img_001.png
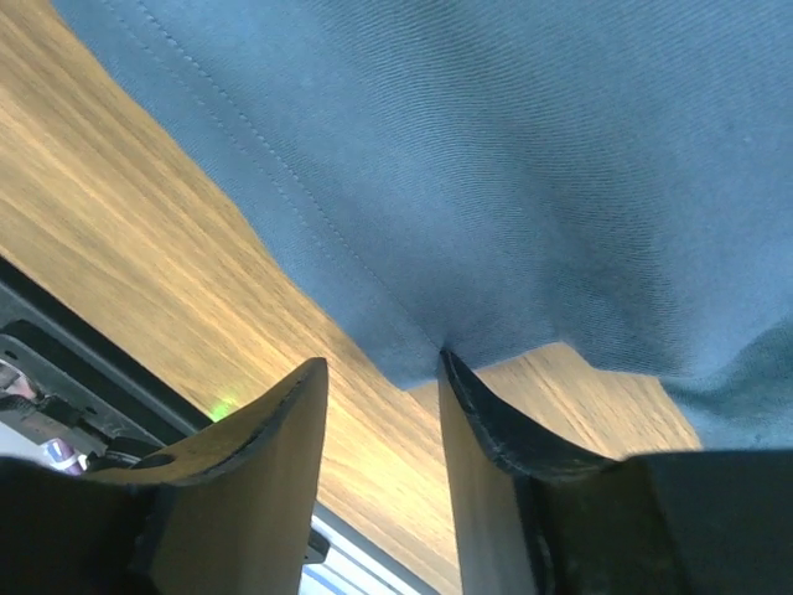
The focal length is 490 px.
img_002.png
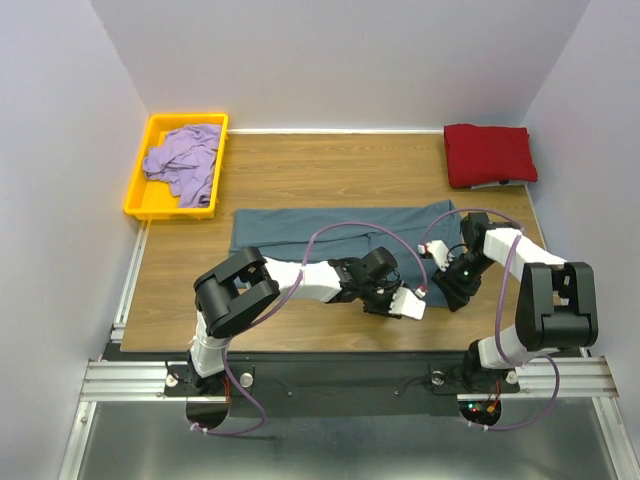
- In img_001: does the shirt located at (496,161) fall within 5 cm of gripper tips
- no
